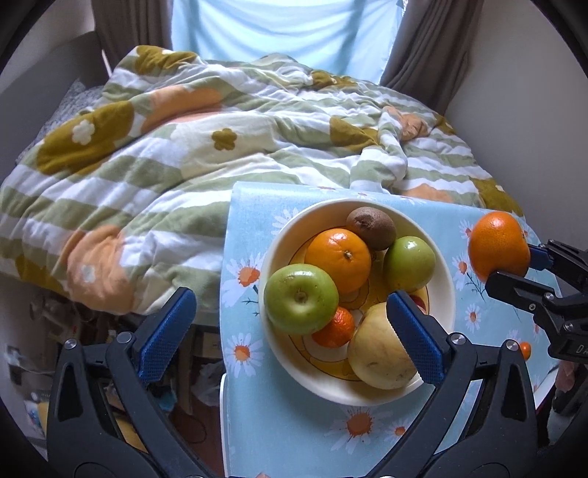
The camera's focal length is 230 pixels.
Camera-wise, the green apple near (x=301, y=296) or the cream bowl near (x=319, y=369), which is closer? Going with the green apple.
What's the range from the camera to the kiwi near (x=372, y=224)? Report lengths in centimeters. That's 18.6 centimeters.
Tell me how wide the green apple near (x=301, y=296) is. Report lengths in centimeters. Looks like 5.0 centimeters.
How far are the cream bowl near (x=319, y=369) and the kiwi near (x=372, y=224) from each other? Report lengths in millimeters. It comes to 132 millimeters.
